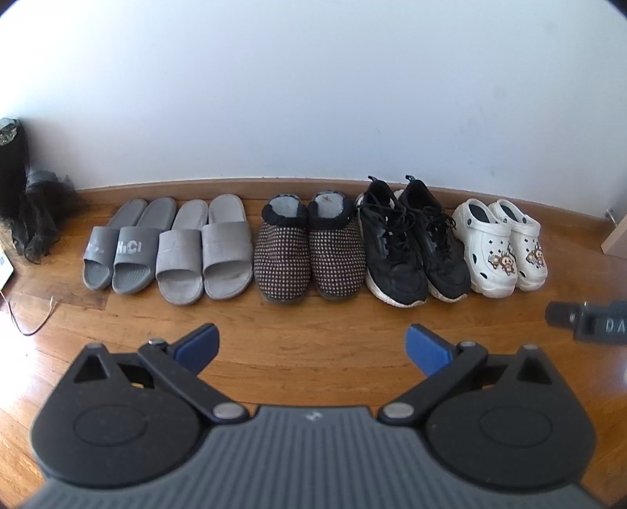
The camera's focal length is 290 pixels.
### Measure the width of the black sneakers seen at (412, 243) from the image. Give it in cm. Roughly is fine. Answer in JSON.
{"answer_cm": 9}

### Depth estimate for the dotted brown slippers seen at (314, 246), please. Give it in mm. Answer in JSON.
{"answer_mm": 479}

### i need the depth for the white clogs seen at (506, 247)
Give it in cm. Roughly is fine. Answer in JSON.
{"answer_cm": 46}

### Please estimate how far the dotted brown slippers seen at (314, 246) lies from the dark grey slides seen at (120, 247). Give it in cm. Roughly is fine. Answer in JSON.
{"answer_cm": 37}

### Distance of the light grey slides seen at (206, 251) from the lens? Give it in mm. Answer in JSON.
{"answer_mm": 473}

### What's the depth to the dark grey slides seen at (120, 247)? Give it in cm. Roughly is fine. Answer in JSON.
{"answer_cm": 46}

